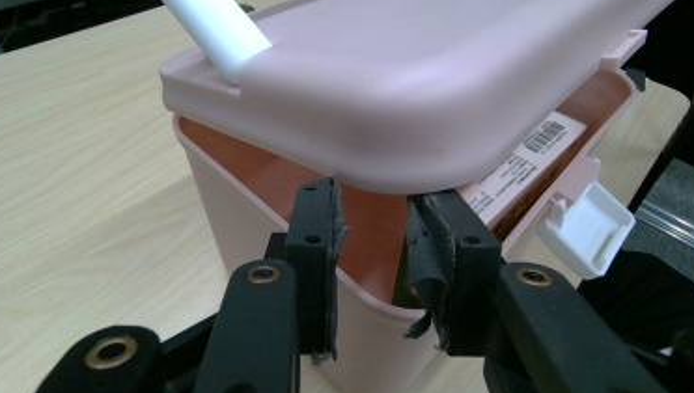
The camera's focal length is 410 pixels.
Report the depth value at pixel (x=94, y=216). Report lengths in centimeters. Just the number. 30.3
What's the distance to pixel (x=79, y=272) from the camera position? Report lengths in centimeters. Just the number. 27.1
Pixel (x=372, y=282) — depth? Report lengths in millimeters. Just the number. 275
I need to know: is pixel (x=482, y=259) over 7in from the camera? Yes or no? no
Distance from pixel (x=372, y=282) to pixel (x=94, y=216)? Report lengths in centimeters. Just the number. 21.6
